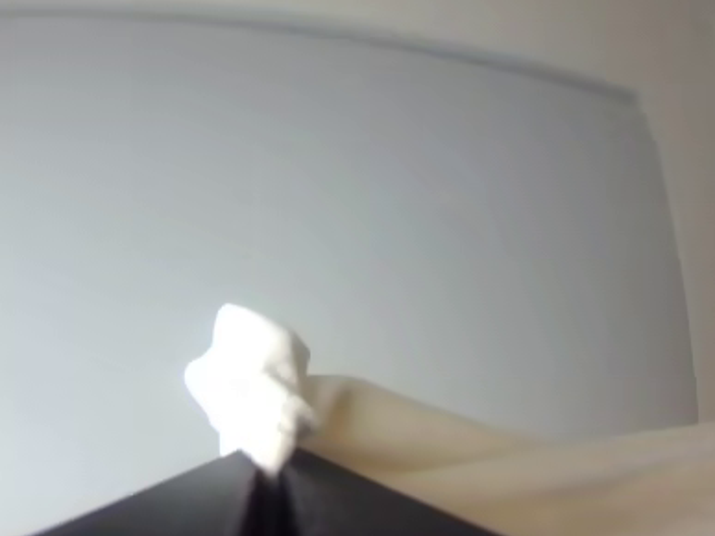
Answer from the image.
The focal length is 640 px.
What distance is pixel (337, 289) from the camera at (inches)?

33.4 in

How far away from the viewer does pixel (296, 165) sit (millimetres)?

862 mm

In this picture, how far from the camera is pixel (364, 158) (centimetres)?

90.5 cm

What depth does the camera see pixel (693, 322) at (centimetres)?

111.6 cm

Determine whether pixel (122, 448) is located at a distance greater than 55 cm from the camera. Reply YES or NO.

YES

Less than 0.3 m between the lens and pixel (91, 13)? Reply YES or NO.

NO

